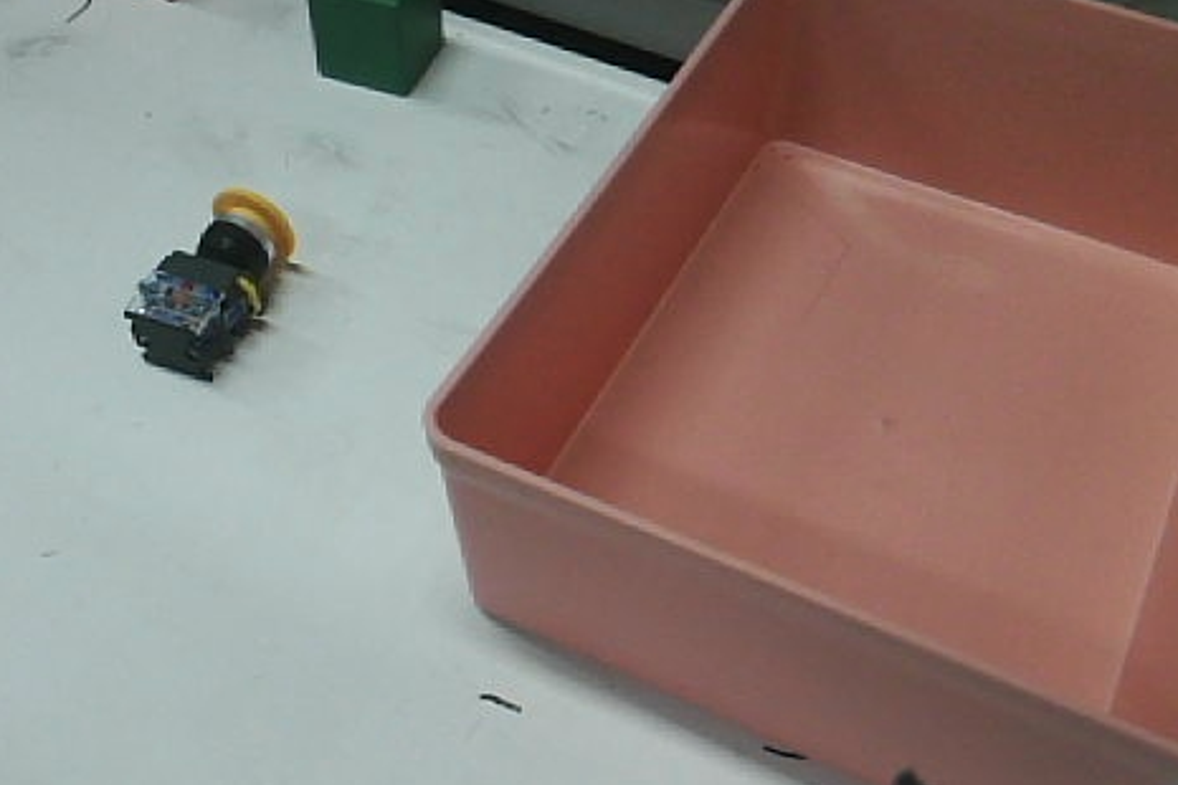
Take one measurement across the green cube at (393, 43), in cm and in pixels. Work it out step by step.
Actual size ≈ 6.3 cm
Opposite edges: (315, 43), (442, 43)
Size in pixels = 442 − 315 = 127 px
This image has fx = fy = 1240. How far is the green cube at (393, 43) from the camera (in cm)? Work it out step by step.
Distance from the camera = focal length × actual size ÷ size in pixels = 1240 × 6.3 ÷ 127 = 61.5 cm
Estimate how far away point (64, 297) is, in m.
0.54
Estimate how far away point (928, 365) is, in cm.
51.6
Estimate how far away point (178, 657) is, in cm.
44.0
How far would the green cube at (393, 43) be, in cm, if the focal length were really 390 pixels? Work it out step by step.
Distance from the camera = focal length × actual size ÷ size in pixels = 390 × 6.3 ÷ 127 = 19.3 cm
